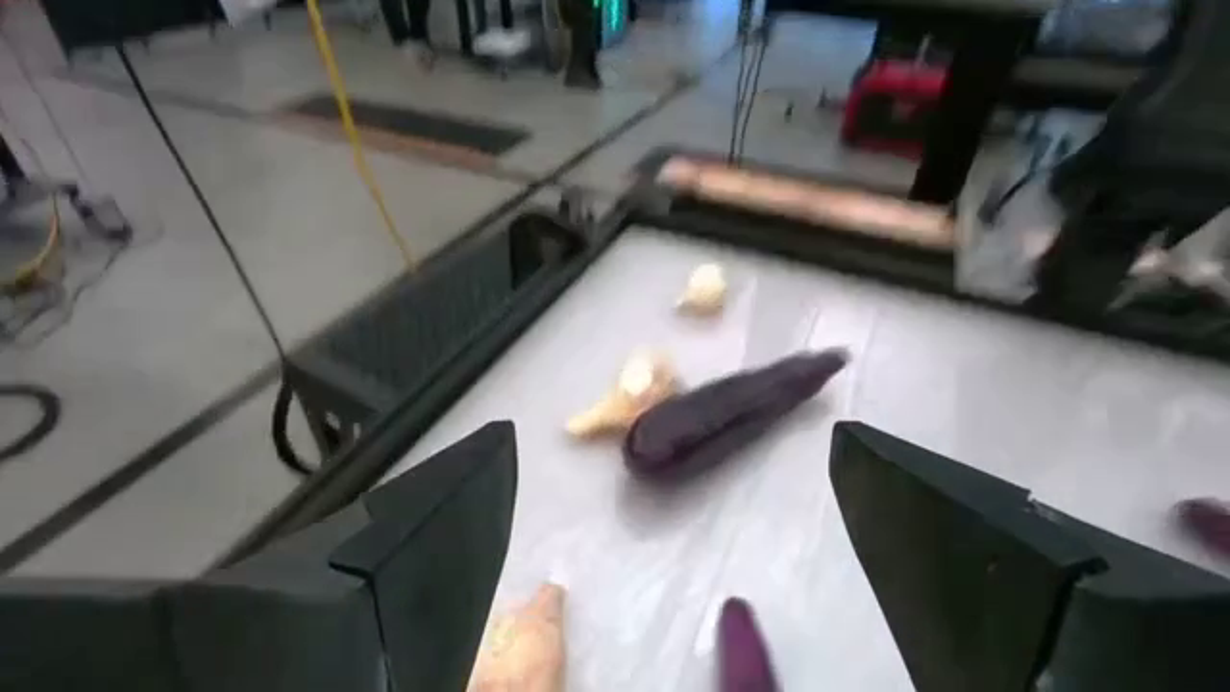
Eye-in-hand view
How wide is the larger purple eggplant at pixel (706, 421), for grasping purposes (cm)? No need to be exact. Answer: 4cm
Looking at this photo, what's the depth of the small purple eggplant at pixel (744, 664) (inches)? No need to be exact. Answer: 10in
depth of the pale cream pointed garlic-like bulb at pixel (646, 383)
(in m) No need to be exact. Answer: 0.35m
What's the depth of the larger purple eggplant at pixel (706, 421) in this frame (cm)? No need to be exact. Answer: 33cm
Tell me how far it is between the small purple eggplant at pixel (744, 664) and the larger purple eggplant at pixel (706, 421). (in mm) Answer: 120mm
